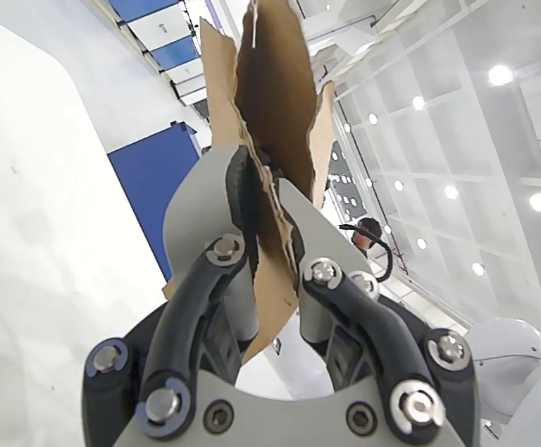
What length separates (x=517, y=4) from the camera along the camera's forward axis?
2828 mm

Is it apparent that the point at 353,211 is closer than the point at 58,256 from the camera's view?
No

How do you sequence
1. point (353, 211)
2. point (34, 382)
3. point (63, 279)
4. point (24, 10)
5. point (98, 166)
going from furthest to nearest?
point (353, 211)
point (24, 10)
point (98, 166)
point (63, 279)
point (34, 382)

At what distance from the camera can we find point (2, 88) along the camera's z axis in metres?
0.414

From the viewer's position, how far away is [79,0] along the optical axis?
10.605 ft

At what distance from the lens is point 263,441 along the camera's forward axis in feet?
0.225

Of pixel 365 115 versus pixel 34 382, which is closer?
pixel 34 382

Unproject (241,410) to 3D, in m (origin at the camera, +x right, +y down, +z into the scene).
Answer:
(-0.006, 0.036, 0.070)

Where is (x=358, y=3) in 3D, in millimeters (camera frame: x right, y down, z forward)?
(1263, -3160, 4436)

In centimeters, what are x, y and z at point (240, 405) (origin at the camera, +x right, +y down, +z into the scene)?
(-0.6, 3.5, 7.0)

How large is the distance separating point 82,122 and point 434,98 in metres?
4.891

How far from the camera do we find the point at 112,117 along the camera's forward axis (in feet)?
9.695

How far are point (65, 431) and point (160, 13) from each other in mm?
5732

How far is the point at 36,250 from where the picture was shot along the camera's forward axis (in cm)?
37.5

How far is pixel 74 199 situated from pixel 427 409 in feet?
1.742

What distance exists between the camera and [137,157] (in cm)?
105.9

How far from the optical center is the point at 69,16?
2.805 m

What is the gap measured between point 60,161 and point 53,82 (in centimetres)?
17.4

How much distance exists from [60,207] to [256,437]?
1.554 feet

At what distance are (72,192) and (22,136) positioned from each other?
0.100 meters

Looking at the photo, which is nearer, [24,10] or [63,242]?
[63,242]

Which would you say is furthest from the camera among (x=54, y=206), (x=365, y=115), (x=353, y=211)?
(x=353, y=211)

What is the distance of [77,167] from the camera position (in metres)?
0.538
